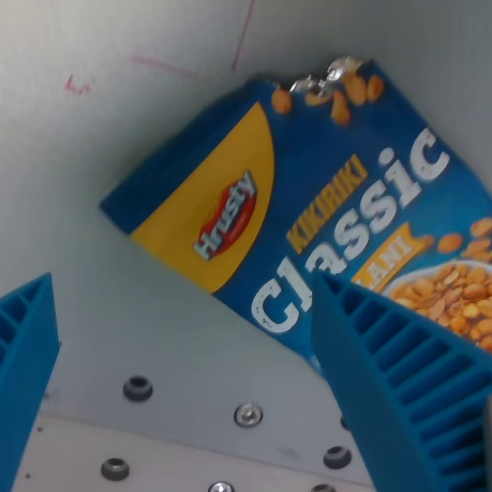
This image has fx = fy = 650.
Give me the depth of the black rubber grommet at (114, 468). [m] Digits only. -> 0.412
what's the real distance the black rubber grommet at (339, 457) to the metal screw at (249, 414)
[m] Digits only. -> 0.069
